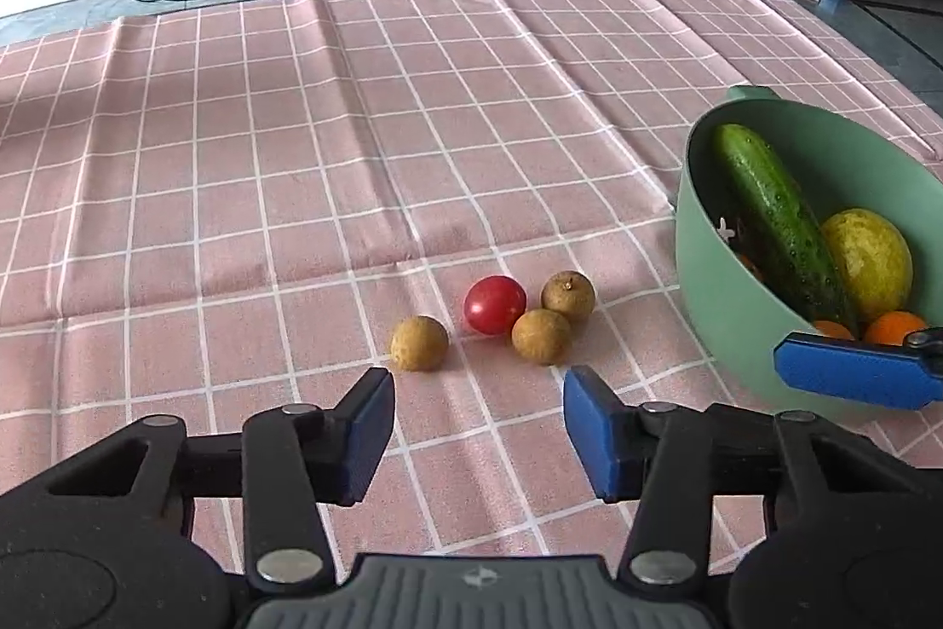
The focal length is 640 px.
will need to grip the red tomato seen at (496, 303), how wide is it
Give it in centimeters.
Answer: Best guess: 2.6cm.
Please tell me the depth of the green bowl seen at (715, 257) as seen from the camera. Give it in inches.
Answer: 9.8in from the camera.
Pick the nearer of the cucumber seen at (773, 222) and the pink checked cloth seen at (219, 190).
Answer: The cucumber, it seems.
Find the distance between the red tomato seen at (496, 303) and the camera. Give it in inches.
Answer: Roughly 11.2in.
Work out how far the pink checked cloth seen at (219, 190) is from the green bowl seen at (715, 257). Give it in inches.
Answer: I get 10.4in.
